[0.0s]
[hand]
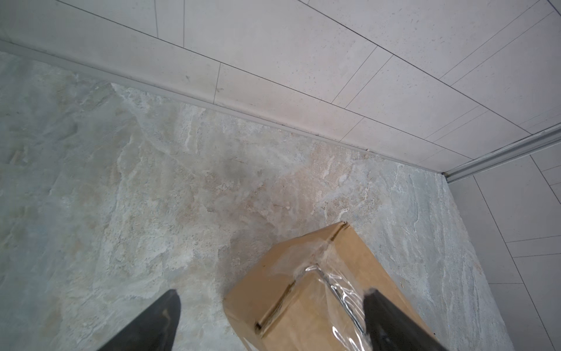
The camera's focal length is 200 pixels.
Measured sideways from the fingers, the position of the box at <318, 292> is 39mm to the right.
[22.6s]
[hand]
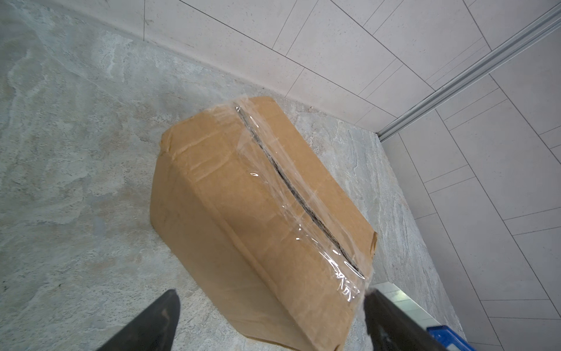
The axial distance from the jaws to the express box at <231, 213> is 46mm.
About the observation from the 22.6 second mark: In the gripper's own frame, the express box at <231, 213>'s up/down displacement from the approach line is 16mm up.
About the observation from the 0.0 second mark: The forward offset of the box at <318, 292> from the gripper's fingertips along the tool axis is 43mm.
